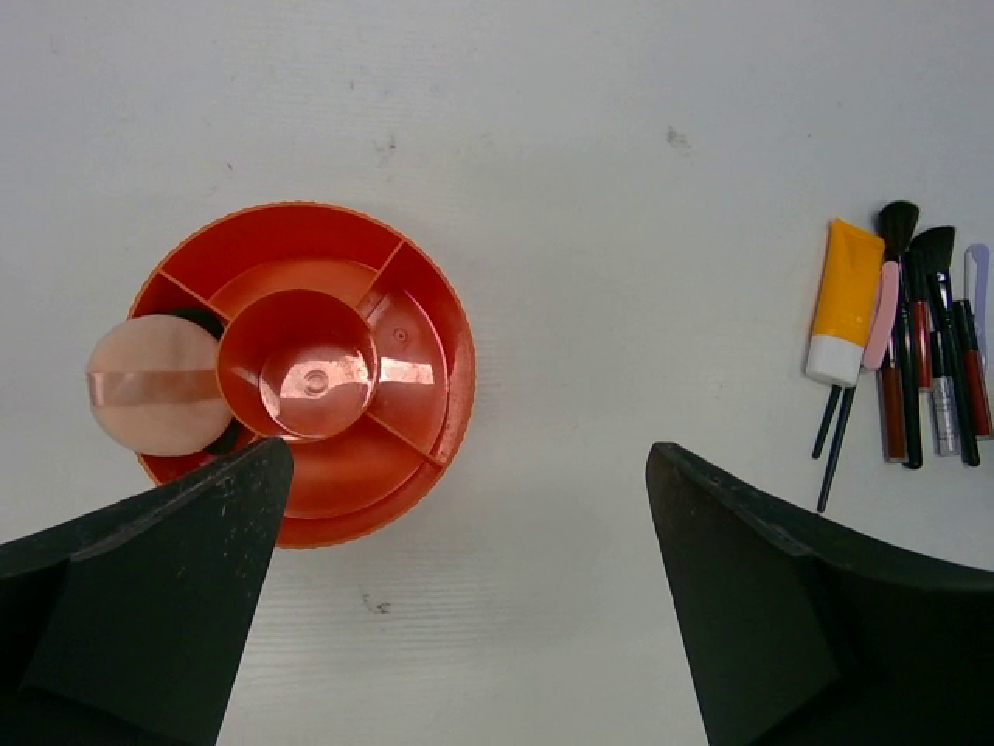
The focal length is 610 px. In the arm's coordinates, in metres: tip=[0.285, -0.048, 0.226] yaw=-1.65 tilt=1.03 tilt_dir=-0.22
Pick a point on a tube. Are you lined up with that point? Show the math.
Tube: pixel (854, 260)
Going straight down, the gripper lands at: (412, 457)
Gap right in the picture ≈ 0.307 m
Gap up in the picture ≈ 0.139 m
Picture right, in the arm's axes = (cos(yaw), sin(yaw)) = (cos(-1.65), sin(-1.65)) = (-0.079, -0.997)
Picture up, in the arm's axes = (-sin(yaw), cos(yaw)) = (0.997, -0.079)
Move = gap right · picture right + gap up · picture up = 0.307 · (-0.079, -0.997) + 0.139 · (0.997, -0.079) = (0.114, -0.317) m
Target = tip + move = (0.285, -0.048) + (0.114, -0.317) = (0.399, -0.365) m
Distance to move = √(0.114² + (-0.317)²) = 0.337 m
Lined up (within 0.02 m)? 0.337 ≥ 0.02, so no
